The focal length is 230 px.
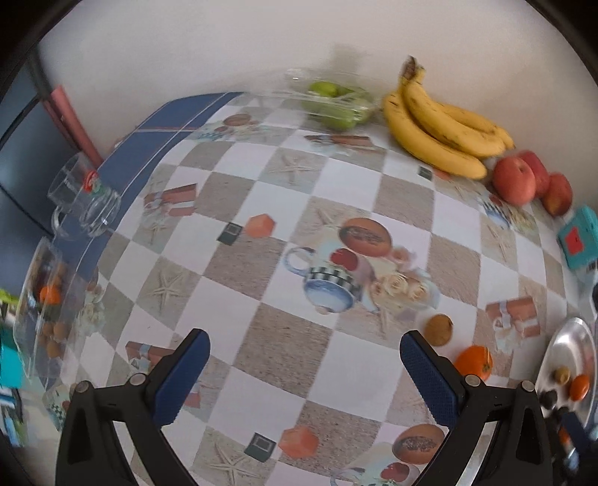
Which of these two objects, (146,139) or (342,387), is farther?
(146,139)

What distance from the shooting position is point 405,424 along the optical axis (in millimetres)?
141

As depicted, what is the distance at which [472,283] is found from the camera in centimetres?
18.5

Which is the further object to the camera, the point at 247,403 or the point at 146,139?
the point at 146,139

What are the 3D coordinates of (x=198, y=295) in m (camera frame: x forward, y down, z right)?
(0.200, 0.030, -0.099)

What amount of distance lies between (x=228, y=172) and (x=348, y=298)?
0.203m

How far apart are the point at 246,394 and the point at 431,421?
15.9cm

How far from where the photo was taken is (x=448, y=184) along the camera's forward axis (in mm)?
235

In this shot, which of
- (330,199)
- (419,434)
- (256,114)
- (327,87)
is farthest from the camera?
(256,114)

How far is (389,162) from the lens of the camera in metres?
0.253

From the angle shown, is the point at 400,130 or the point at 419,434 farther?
the point at 400,130

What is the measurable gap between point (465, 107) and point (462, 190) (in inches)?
7.06

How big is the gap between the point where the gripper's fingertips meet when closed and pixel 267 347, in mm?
65

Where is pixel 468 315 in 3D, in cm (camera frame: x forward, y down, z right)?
(17.3, 5.0, 15.8)

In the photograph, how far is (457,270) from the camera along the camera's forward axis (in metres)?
0.191

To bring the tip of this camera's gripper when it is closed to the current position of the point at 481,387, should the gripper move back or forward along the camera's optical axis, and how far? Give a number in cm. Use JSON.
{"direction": "back", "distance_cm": 7.5}

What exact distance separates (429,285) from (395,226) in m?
0.067

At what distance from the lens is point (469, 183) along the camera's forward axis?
23.9 cm

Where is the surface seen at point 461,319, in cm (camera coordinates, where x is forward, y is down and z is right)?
(17.3, 5.3, 14.7)

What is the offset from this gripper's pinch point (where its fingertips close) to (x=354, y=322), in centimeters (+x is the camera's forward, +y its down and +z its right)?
(5.2, 1.4, 4.3)

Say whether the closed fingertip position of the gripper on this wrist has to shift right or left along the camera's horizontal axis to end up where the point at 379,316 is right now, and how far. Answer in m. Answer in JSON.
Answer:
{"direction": "right", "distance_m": 0.064}

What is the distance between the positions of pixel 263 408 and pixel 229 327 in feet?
0.247

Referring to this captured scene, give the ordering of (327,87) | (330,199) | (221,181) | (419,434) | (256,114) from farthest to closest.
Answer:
(256,114)
(327,87)
(221,181)
(330,199)
(419,434)

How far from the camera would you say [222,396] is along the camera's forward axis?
0.525ft

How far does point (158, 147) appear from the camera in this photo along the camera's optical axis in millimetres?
321

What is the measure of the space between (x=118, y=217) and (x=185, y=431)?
0.296 meters

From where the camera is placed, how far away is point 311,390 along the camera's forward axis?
161 mm
